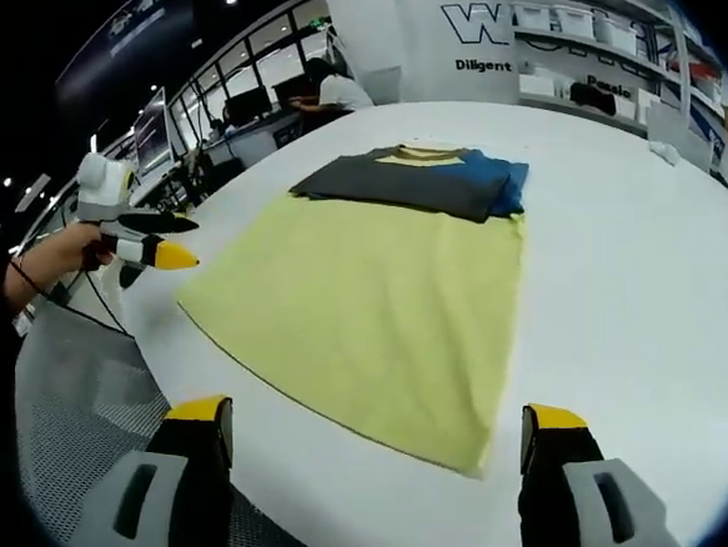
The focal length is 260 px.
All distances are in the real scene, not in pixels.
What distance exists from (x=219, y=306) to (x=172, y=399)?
111 millimetres

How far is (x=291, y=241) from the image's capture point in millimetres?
302

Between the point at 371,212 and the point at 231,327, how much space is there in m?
0.198

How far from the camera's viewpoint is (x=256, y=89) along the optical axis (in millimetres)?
2167

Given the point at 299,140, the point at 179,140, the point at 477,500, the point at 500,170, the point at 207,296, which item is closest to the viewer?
the point at 477,500

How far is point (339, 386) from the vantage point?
159 mm

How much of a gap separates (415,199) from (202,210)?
504 mm

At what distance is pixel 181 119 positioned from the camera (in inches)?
159.35

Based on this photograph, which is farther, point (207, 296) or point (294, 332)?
point (207, 296)

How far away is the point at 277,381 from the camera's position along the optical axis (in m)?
0.171

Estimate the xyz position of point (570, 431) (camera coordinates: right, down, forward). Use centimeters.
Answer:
(7.3, 5.5, 5.9)

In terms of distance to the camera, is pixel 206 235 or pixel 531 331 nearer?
pixel 531 331

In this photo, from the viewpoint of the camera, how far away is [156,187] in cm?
50.6

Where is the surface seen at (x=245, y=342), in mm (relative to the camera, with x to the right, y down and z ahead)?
(-103, 59, 205)

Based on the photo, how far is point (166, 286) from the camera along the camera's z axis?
32.2 centimetres

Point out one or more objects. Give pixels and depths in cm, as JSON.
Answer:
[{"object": "garment", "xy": [417, 177], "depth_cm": 33.7}]

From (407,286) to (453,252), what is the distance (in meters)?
0.056

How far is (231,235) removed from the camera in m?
0.367
